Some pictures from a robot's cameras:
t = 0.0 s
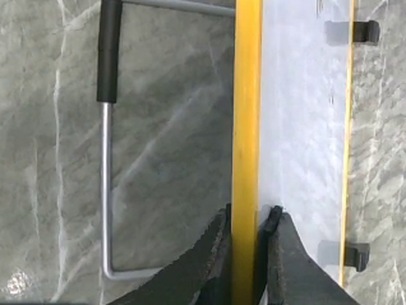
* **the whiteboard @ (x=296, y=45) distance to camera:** 0.16m
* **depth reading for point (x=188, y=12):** 0.29m
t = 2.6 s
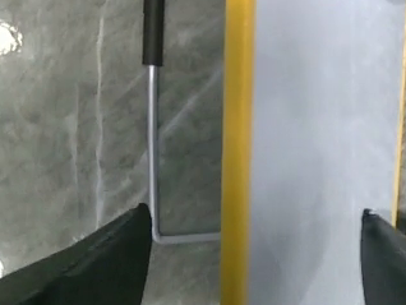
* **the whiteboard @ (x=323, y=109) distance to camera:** 0.17m
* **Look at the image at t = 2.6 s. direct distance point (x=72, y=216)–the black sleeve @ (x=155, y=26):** 0.11m
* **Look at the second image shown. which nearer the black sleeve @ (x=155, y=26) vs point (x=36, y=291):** point (x=36, y=291)
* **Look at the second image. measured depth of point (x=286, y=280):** 0.15m
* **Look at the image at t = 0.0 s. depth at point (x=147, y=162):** 0.28m
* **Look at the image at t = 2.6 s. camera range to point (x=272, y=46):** 0.13m
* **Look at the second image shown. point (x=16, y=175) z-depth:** 0.25m
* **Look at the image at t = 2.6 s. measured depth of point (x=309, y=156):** 0.16m
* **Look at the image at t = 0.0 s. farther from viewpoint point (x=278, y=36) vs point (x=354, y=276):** point (x=354, y=276)
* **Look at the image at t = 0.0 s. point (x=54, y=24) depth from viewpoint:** 0.26m
